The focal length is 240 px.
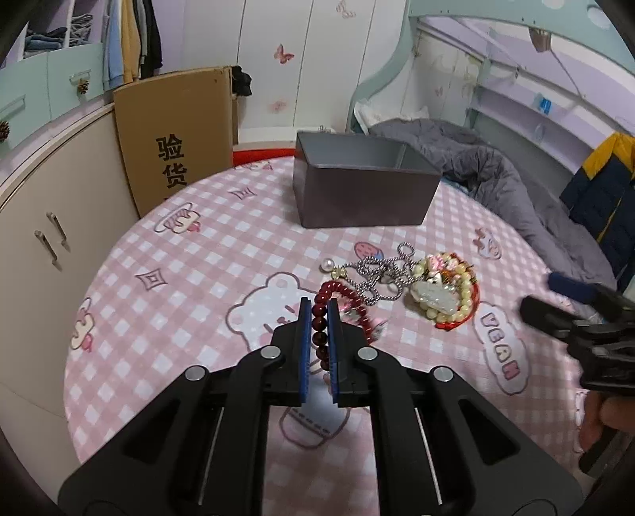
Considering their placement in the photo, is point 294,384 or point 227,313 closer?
point 294,384

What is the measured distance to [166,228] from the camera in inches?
8.48

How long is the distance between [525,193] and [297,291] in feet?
3.412

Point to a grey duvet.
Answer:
[496, 175]

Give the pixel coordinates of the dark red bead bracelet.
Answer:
(337, 296)

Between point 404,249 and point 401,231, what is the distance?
0.094 feet

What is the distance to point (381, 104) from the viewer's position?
1.503 metres

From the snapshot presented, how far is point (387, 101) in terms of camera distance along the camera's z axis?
4.920 ft

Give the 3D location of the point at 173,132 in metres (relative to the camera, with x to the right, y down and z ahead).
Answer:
(-0.519, -0.402, 0.696)

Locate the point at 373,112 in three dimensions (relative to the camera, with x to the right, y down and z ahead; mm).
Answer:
(356, -875, 1433)

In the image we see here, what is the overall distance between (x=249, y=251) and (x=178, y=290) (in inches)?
2.80

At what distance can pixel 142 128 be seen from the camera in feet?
2.074

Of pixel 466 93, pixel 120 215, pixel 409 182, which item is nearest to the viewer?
pixel 409 182

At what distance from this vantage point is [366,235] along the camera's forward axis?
0.802ft

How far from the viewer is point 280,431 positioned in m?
0.109

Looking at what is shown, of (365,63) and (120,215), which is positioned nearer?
(120,215)

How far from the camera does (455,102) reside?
5.209 ft

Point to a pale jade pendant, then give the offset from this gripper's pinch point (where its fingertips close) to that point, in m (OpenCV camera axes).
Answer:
(441, 294), offset (0.101, 0.006, 0.052)

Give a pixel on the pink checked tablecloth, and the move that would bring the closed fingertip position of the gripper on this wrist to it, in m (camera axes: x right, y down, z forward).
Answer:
[206,254], offset (-0.098, -0.026, 0.070)

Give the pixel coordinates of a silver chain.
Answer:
(381, 274)

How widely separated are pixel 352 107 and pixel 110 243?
158.0 cm

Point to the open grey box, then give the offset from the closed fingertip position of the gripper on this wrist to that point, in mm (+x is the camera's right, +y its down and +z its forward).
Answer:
(361, 191), offset (39, -85, 91)

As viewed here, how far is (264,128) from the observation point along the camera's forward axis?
1421 mm
